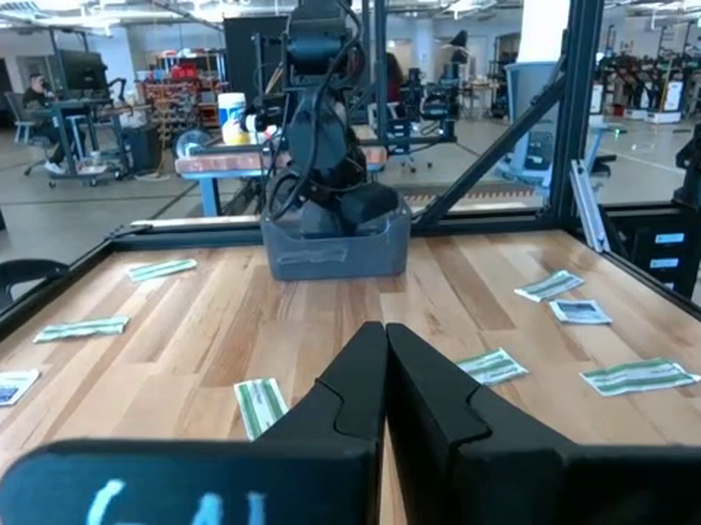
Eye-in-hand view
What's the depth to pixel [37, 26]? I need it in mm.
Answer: 4083 millimetres
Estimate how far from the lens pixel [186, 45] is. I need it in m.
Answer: 4.256 metres
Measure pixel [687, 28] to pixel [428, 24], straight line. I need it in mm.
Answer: 2182 millimetres
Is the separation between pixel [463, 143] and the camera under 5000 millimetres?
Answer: Yes
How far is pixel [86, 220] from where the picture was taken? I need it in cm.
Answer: 370.5 centimetres
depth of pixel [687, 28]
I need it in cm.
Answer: 399.5 centimetres
